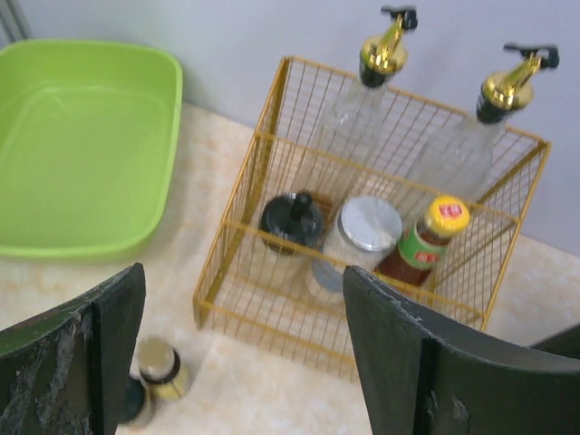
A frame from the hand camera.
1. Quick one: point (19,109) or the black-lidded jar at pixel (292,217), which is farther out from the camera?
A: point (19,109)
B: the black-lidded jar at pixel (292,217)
A
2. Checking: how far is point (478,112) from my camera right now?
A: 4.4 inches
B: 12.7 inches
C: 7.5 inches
B
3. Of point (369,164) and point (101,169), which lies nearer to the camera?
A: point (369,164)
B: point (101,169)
A
